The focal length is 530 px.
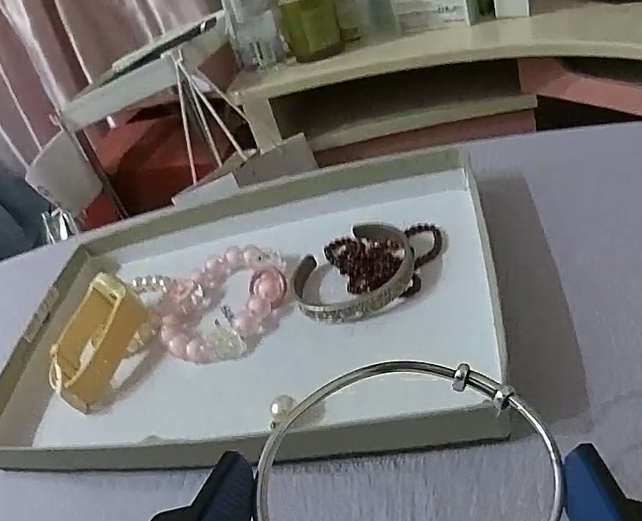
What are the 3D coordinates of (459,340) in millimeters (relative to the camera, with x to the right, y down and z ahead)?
(62, 35, 231)

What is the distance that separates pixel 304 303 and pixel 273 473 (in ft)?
0.309

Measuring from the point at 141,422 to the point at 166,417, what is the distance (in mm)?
17

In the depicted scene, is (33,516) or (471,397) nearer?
(471,397)

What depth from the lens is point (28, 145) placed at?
44.43 inches

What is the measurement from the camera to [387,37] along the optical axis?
28.07 inches

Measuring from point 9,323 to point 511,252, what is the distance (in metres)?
0.407

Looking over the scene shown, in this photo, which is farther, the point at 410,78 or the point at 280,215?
the point at 410,78

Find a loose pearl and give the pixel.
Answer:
[283,405]

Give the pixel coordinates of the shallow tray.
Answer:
[489, 311]

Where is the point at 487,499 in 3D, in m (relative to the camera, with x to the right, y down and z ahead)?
(0.058, 0.085, 0.169)

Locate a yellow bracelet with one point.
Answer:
[99,345]

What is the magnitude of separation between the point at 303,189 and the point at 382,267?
95mm

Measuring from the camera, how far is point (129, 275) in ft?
1.253

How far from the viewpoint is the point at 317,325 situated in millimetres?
271

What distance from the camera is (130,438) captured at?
252 mm

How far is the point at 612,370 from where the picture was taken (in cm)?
19.1

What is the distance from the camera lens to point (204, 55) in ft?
2.245

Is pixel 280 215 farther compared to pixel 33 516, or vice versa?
pixel 280 215

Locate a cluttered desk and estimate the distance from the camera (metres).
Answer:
(584, 28), 0.575 metres

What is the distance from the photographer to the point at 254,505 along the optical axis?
0.114 meters

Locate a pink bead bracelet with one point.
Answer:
[220,304]
